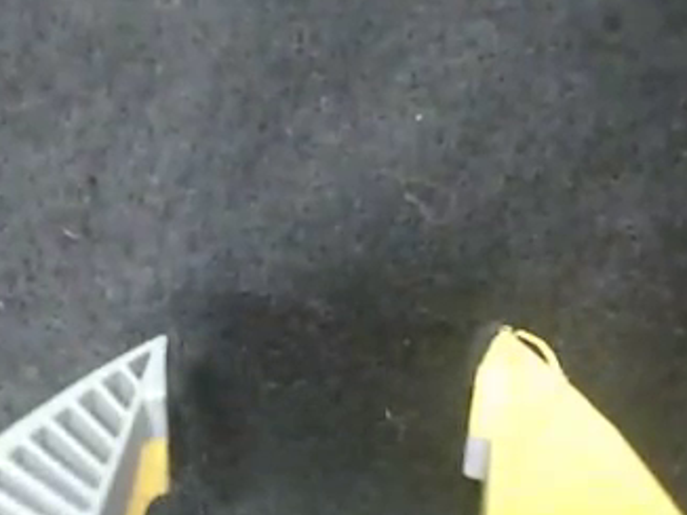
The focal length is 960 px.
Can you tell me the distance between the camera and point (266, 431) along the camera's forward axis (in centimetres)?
13.1

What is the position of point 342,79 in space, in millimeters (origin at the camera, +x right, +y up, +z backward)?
(0, 23, -123)

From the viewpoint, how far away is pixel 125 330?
0.418 feet

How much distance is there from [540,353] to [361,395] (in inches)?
0.94

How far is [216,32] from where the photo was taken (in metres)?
0.121

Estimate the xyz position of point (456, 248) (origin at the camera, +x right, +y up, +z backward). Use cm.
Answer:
(1.5, 0.1, -12.8)

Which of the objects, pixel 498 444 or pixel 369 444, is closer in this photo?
pixel 498 444

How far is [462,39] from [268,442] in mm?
59

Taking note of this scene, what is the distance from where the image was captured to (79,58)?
4.73 inches

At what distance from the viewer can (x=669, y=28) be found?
12.5 cm

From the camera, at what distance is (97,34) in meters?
0.120

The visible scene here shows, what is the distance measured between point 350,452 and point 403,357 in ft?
0.049

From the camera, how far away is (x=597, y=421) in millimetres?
112

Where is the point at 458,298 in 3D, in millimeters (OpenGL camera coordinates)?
(15, -5, -129)

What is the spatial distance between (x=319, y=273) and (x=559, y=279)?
0.031 m

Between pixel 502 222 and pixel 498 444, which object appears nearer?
pixel 498 444

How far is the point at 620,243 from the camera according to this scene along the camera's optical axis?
12.9cm

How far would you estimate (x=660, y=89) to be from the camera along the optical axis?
0.126 m
